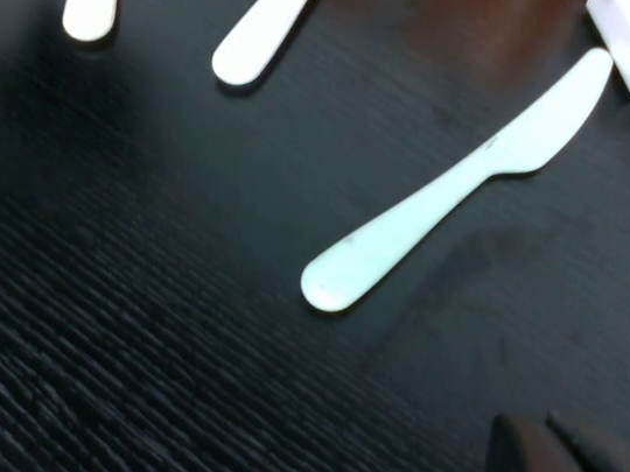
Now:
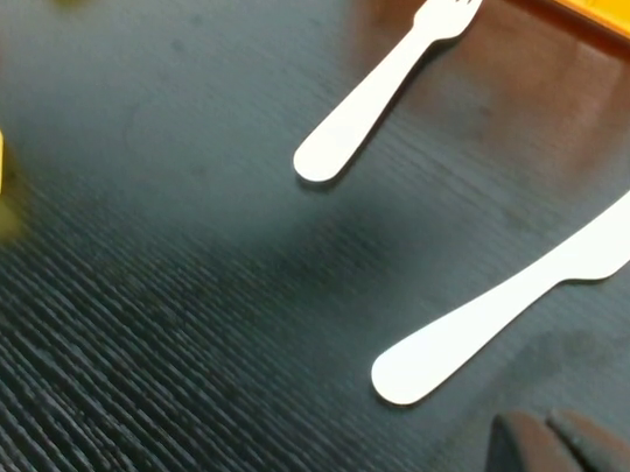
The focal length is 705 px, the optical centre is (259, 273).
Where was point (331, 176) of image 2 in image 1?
[252, 79]
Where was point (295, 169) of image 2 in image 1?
[214, 72]
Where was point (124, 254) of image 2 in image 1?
[33, 174]
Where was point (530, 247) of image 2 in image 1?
[459, 144]
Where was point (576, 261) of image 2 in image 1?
[508, 154]
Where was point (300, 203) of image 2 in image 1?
[221, 109]
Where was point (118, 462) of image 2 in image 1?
[40, 390]
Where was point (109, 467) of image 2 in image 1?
[31, 397]
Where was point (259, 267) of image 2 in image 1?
[180, 180]
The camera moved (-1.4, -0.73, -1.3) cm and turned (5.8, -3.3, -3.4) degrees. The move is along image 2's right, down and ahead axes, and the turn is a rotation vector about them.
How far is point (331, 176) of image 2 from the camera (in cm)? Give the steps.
Match in image 1: (252, 79)
Lens distortion: small
Corrected for the turn = (252, 79) rotated by (-5.8, 3.3, 3.4) degrees = (302, 155)
Parallax in x = 302 − 331 = -29 px
Pixels from centre = 302 − 259 = 43 px
Depth = (focal length × move right − pixels from centre × move ahead) ÷ parallax = (705 × (-1.4) − 43 × (-1.3)) ÷ (-29) = (-987 − (-55.9)) ÷ (-29) = -931.1 ÷ (-29) = 32.1 cm
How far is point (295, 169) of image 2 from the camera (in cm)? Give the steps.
Match in image 1: (214, 72)
Lens distortion: small
Corrected for the turn = (214, 72) rotated by (-5.8, 3.3, 3.4) degrees = (265, 146)
Parallax in x = 265 − 295 = -30 px
Pixels from centre = 265 − 259 = 6 px
Depth = (focal length × move right − pixels from centre × move ahead) ÷ parallax = (705 × (-1.4) − 6 × (-1.3)) ÷ (-30) = (-987 − (-7.8)) ÷ (-30) = -979.2 ÷ (-30) = 32.6 cm
